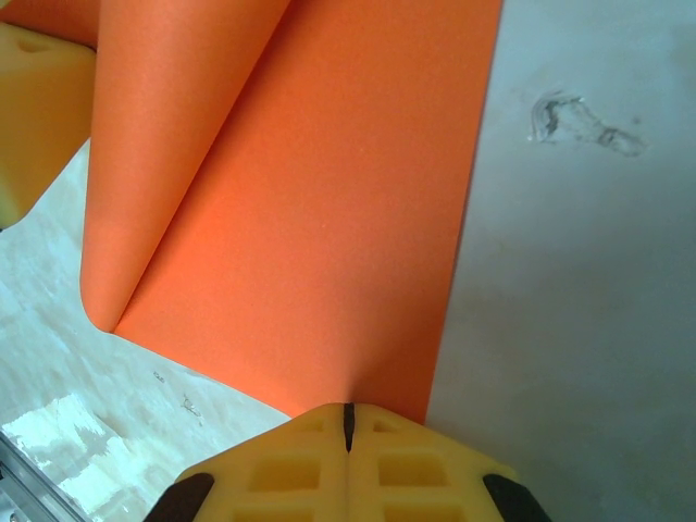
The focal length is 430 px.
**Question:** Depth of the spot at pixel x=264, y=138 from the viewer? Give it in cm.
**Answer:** 8.3cm

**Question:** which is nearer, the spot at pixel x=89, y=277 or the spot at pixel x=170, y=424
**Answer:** The spot at pixel x=89, y=277

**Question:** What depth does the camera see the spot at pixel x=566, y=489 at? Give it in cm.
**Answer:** 7.2cm

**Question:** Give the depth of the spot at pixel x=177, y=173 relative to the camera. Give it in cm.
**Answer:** 8.5cm

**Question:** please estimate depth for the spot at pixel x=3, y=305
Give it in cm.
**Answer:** 19.7cm

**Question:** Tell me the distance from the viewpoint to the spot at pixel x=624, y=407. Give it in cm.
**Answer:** 6.3cm

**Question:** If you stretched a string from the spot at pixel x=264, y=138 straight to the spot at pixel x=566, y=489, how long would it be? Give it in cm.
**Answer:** 8.3cm

